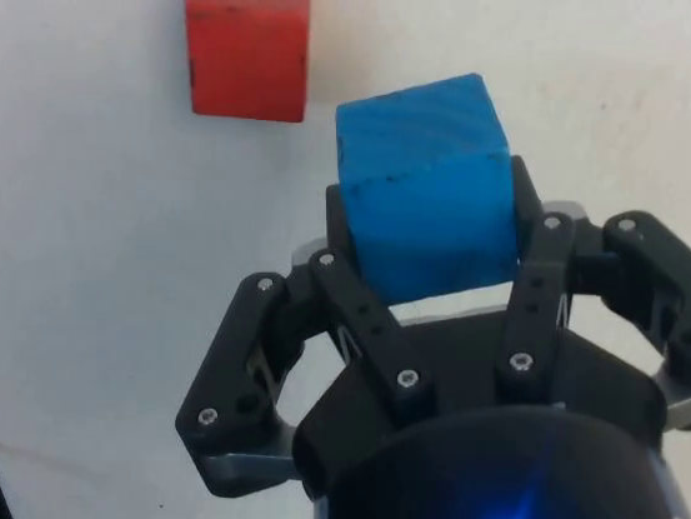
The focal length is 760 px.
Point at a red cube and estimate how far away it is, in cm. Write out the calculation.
Location: (248, 58)
Edges: (189, 61), (308, 61)
Size in the image = 308 - 189 = 119 px
Physical size: about 5.0 cm
Depth = focal length * physical size / size in the image = 760 * 5.0 / 119 = 31.9 cm
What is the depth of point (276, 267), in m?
0.452
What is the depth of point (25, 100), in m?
0.387
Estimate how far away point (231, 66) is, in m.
0.323
